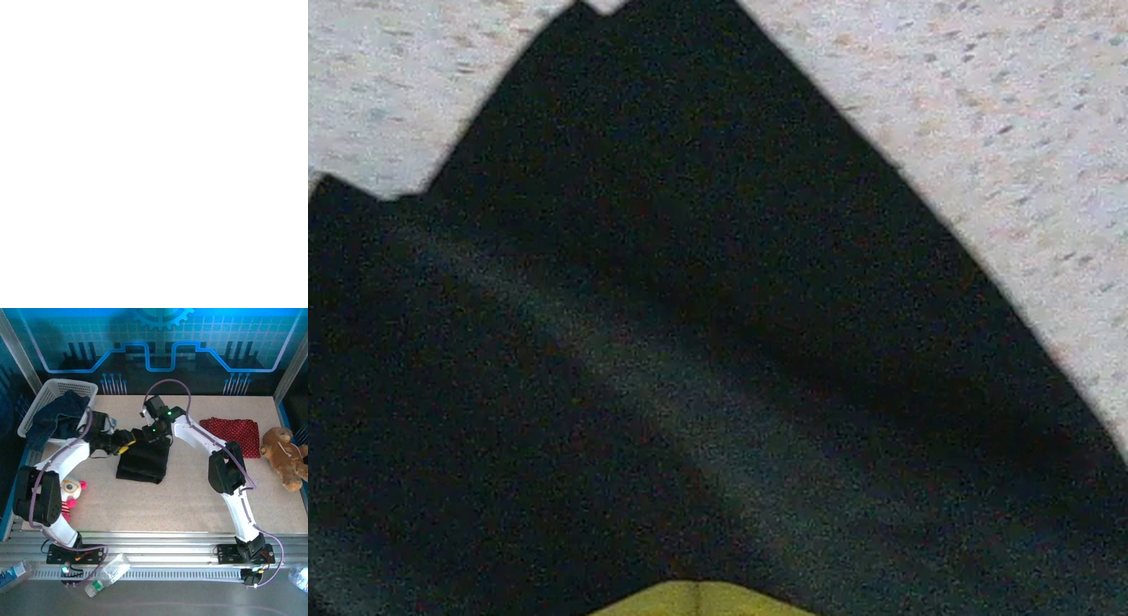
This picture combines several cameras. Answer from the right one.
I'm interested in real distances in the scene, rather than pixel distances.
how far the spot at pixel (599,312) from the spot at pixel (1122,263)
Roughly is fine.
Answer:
0.13 m.
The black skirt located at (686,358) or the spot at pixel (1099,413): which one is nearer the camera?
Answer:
The black skirt located at (686,358).
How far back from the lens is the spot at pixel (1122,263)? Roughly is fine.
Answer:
0.18 m.
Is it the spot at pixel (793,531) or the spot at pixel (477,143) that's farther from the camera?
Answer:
The spot at pixel (477,143).
